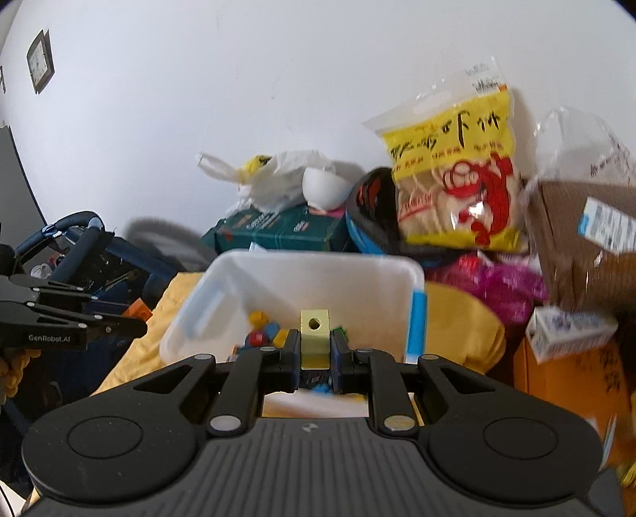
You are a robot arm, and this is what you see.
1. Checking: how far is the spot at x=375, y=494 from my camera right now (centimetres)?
About 3.7 centimetres
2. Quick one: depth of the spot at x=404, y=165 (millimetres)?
About 461 millimetres
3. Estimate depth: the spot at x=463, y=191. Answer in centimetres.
About 36.9 centimetres
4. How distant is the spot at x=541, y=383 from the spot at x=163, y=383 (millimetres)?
About 337 millimetres
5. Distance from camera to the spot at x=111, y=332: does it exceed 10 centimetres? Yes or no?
Yes
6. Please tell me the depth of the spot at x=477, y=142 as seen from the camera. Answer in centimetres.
About 35.7 centimetres
